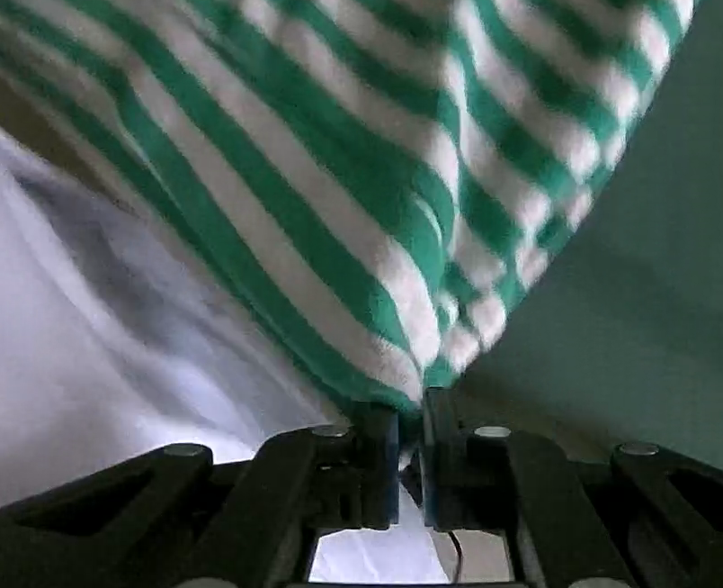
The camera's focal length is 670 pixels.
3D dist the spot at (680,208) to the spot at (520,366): 6.3cm
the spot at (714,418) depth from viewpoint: 15.8cm
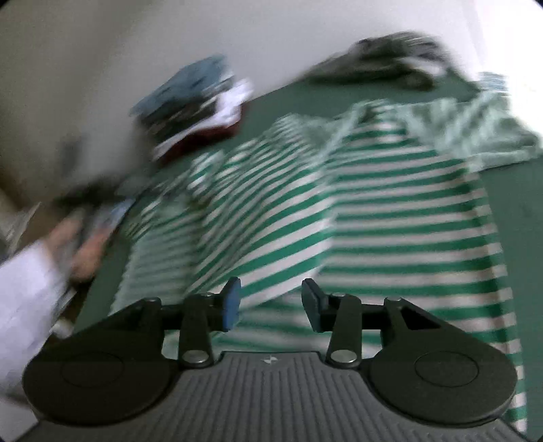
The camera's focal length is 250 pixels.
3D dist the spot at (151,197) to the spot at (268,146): 34.3cm
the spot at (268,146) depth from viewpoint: 37.5cm
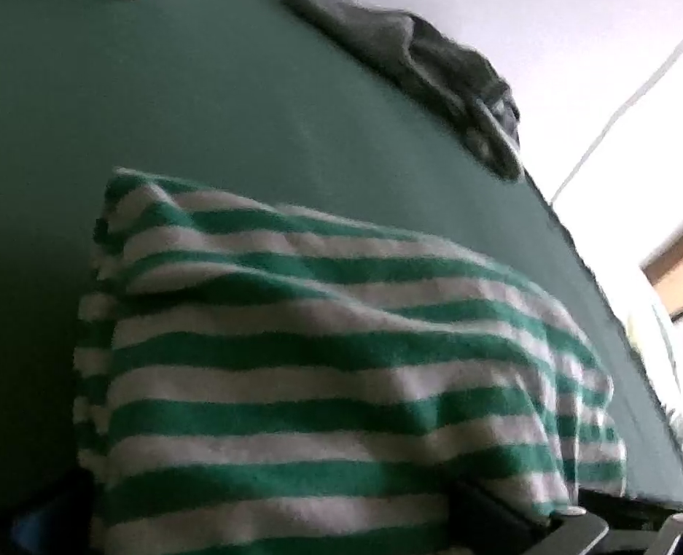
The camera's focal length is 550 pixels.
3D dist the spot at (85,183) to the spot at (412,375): 18.0cm
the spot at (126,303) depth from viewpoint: 13.8cm
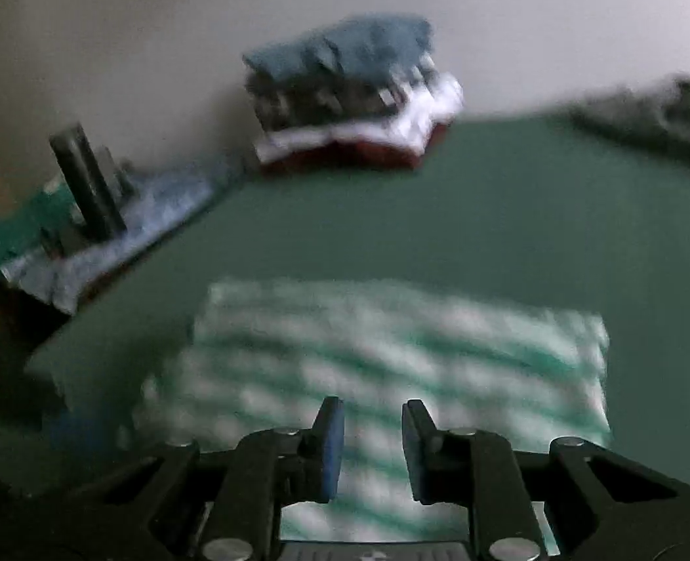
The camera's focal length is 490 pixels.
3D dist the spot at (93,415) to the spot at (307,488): 34.5cm
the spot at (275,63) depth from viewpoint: 59.9cm
